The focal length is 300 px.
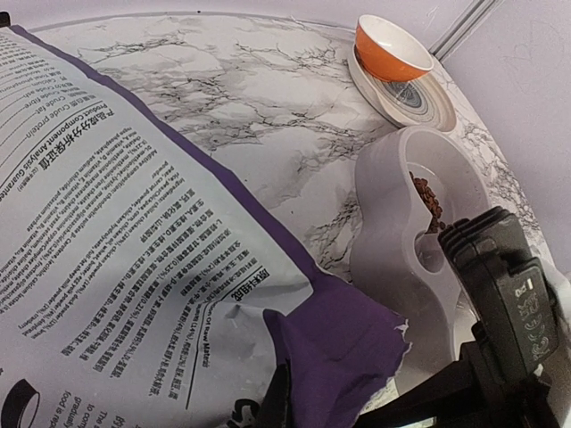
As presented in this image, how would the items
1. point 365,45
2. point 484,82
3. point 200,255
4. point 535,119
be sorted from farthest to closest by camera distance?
point 484,82, point 535,119, point 365,45, point 200,255

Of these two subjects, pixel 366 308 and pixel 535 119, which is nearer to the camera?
pixel 366 308

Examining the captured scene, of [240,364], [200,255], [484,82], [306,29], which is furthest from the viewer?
[484,82]

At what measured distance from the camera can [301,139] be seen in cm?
28.0

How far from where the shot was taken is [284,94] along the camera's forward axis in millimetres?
299

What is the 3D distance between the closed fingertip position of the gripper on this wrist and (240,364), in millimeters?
19

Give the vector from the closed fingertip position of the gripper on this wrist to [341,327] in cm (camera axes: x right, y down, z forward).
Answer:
(1.9, -1.0, 2.1)

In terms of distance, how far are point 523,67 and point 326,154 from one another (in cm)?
52.9

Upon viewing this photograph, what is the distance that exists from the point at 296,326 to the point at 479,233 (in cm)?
7.5

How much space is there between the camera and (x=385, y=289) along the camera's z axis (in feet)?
0.71

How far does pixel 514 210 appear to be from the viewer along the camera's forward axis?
1.327 feet

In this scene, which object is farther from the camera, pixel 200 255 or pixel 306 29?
pixel 306 29

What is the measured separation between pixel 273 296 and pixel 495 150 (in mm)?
540

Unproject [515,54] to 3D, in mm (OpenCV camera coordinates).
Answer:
(466, -344, 441)

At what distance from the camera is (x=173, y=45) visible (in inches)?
10.83

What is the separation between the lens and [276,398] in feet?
0.23

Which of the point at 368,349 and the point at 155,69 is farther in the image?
the point at 155,69

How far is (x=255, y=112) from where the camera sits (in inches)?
10.76

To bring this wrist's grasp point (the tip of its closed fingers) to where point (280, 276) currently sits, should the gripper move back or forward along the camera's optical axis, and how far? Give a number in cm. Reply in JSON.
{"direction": "forward", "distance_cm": 4.1}

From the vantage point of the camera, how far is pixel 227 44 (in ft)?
1.00

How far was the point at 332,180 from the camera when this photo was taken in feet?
0.90

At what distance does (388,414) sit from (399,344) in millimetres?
37

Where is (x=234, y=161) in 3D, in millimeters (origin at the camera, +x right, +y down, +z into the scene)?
(-47, -48, 243)

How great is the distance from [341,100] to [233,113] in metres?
0.14

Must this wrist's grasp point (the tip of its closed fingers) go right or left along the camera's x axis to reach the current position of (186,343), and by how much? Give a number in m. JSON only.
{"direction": "left", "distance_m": 0.039}

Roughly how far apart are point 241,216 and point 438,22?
26.00 inches

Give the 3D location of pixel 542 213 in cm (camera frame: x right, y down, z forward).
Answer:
(49.8, -1.3, 45.2)
